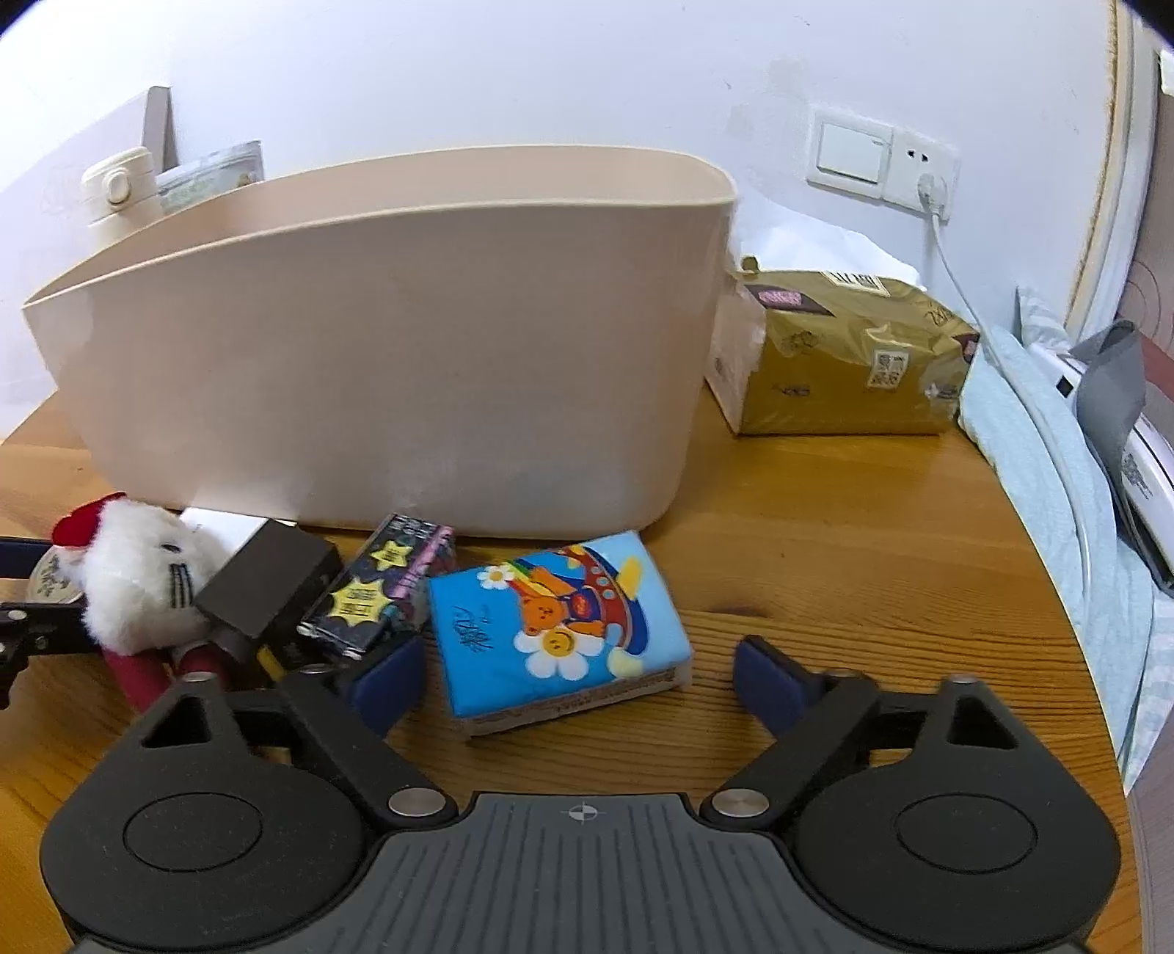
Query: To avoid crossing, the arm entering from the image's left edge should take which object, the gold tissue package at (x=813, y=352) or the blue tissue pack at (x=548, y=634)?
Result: the blue tissue pack
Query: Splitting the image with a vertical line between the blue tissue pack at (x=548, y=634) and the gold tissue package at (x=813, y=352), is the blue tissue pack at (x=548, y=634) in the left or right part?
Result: left
